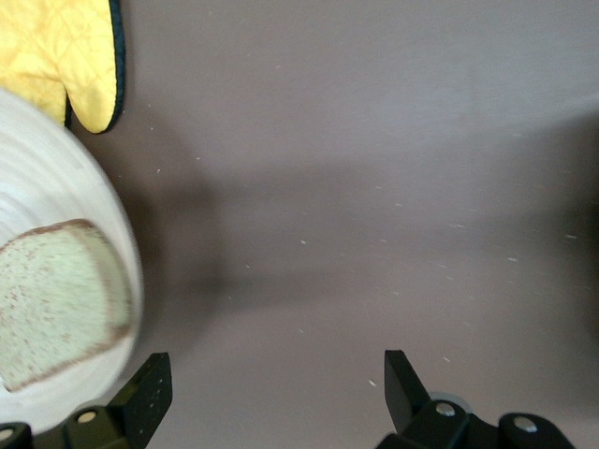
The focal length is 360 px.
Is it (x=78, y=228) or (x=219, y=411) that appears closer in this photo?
(x=78, y=228)

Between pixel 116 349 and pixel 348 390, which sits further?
pixel 348 390

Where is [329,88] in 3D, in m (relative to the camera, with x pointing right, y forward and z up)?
(0.023, 0.300, 0.114)

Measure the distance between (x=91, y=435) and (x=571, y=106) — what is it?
35.8 centimetres

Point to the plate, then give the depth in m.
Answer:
[55,187], 0.308 m

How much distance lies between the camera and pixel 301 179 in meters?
0.318

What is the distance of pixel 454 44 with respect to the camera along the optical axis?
0.282 meters

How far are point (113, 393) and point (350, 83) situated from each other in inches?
15.86

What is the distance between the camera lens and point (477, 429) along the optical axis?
0.101 m

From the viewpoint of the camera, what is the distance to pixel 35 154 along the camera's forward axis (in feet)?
0.994

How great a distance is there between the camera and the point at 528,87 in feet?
0.925

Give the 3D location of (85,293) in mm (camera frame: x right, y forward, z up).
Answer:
(-171, 284, -53)

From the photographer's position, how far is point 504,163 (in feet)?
0.969

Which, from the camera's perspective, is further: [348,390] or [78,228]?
[348,390]

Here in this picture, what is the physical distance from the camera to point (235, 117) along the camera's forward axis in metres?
0.314

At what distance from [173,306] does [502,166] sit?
1.073 feet

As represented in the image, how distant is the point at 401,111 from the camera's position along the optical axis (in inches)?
11.69

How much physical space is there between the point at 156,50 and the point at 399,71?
0.206m
